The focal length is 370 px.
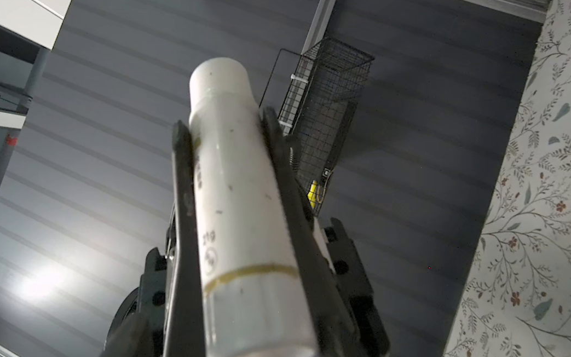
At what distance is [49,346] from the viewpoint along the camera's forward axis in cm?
76.5

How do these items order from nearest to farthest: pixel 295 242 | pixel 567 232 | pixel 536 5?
1. pixel 295 242
2. pixel 567 232
3. pixel 536 5

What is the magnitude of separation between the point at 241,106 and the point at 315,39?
671 millimetres

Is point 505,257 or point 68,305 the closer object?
point 505,257

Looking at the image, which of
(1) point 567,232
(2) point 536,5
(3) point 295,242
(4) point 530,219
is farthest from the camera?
(2) point 536,5

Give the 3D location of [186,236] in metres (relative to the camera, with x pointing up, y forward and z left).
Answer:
(-0.016, 0.113, 0.031)

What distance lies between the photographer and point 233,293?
8.2cm

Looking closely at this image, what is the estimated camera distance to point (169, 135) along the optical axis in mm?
748

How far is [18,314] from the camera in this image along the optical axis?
0.764 metres

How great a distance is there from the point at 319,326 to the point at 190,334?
0.047 metres

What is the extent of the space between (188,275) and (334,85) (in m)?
0.661

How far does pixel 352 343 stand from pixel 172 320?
62mm

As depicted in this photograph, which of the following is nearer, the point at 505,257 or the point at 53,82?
the point at 505,257

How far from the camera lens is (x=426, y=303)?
76.9 cm

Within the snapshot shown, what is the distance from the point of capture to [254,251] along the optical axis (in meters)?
0.087

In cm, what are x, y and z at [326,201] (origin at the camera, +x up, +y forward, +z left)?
(-3.7, 76.4, -7.5)

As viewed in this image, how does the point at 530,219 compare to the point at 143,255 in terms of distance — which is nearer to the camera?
the point at 530,219

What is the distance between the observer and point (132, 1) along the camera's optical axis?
73.8 cm

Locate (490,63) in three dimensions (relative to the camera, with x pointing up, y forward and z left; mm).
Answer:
(213, 754, -390)

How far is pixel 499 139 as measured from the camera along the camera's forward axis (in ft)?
2.486

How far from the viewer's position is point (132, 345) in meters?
0.080

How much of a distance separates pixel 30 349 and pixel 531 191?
3.146 feet

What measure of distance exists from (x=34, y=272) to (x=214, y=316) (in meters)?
0.874
